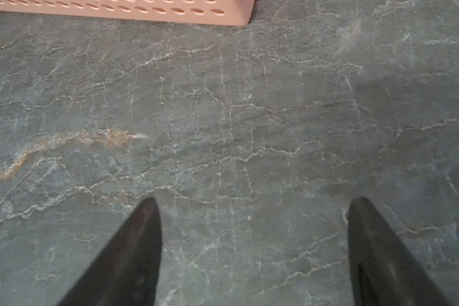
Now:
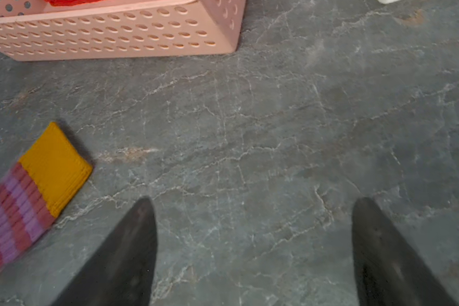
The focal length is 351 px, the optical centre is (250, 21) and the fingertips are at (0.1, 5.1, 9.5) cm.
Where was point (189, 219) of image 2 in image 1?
[181, 229]
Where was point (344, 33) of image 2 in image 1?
[388, 14]
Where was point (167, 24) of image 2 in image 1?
out of view
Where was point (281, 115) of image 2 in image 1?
[302, 111]
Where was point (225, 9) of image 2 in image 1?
out of view
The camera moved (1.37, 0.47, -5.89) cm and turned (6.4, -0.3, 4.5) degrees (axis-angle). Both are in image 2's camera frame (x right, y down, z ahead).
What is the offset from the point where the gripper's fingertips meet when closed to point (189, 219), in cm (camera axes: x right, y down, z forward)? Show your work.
In image 1: (181, 229)
Lens distortion: small
With the camera's turn undone = (181, 229) rotated by (-6.4, 0.3, -4.5) degrees = (197, 291)
Disparity in y = 291 - 219 = 72 px
Pixels from centre = 291 - 21 = 270 px
Depth = (focal length * move down - pixels from centre * move ahead) / disparity = (351 * 0.47 - 270 * (-5.89)) / 72 = (164.97 - (-1590.3)) / 72 = 1755.27 / 72 = 24.4 cm
Right of the camera ~ -4.3 cm
Down from the camera ~ 12.9 cm
From the fingertips = (right, down, depth) - fingertips = (-4.3, 12.9, 24.4) - (0.1, 5.1, 9.5) = (-4.4, 7.8, 14.9) cm
Would closing now pinch that exact spot? no
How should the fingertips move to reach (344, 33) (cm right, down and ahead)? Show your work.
In image 1: (388, 14)
Lens distortion: small
With the camera's turn undone = (388, 14) rotated by (-6.4, 0.3, -4.5) degrees = (391, 42)
Disparity in x = 391 - 344 = 47 px
Pixels from centre = 391 - 250 = 141 px
Depth = (focal length * move right - pixels from centre * move ahead) / disparity = (351 * 1.37 - 141 * (-5.89)) / 47 = (480.87 - (-830.49)) / 47 = 1311.36 / 47 = 27.9 cm
Right of the camera = (x - centre x) * depth / focal length = (344 - 250) * 27.9 / 351 = 7.5 cm
Down from the camera = (y - centre y) * depth / focal length = (33 - 21) * 27.9 / 351 = 1.0 cm
From the fingertips = (right, down, depth) - fingertips = (7.5, 1.0, 27.9) - (0.1, 5.1, 9.5) = (7.4, -4.1, 18.4) cm
Would closing now pinch that exact spot? no
